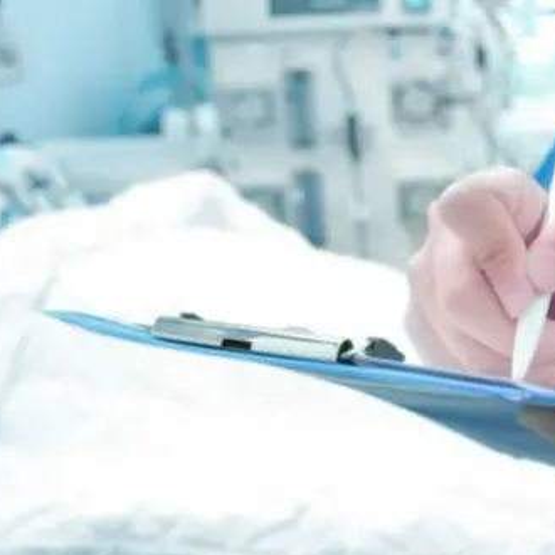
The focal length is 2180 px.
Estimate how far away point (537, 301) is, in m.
1.022
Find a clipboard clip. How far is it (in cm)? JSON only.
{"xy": [273, 340], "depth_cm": 93.4}
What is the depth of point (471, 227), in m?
1.030
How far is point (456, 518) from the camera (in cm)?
145.5
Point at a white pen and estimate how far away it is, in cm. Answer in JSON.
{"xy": [552, 211], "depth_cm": 107.6}
